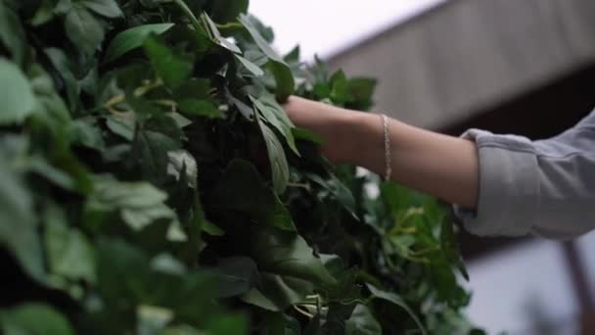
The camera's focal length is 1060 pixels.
The estimated width of the silver chain bracelet at (387, 148) is 5 mm.
Measured from the camera, the silver chain bracelet at (387, 148) is 973 mm away.
End to end, the silver chain bracelet at (387, 148) spans about 60 mm.
